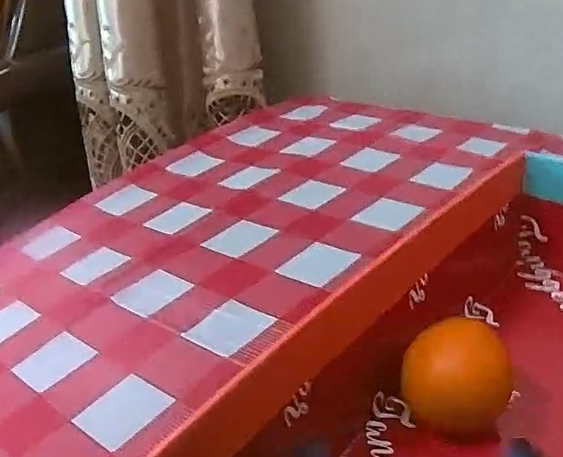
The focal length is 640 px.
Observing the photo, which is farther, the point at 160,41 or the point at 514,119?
the point at 160,41

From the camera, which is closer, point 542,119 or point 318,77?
point 542,119

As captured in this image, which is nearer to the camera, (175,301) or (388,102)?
(175,301)

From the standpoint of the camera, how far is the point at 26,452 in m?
0.23

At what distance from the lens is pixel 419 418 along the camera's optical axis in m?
0.20

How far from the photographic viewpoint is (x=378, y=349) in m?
0.21

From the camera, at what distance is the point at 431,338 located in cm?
20.6

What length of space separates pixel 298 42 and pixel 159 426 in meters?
0.49

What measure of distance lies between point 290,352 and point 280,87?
20.92 inches

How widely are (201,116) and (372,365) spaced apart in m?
0.47

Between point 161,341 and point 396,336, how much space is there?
11.4 cm

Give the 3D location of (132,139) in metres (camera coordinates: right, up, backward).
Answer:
(-0.146, 0.087, -0.608)

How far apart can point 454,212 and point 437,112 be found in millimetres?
344

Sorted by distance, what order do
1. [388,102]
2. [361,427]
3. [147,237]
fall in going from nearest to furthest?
[361,427], [147,237], [388,102]

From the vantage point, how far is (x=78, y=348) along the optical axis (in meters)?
0.28

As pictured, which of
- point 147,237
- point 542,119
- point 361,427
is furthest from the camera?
point 542,119

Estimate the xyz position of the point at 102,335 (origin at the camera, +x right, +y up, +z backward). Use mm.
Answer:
(-85, -48, -290)

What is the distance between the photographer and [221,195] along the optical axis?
16.25 inches

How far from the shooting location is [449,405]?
194 millimetres

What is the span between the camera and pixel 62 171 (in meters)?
0.72

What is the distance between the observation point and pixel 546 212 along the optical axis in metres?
0.28

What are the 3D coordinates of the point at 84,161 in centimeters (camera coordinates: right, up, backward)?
(-23.5, 8.2, -72.9)

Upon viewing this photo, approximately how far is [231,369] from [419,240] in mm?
94
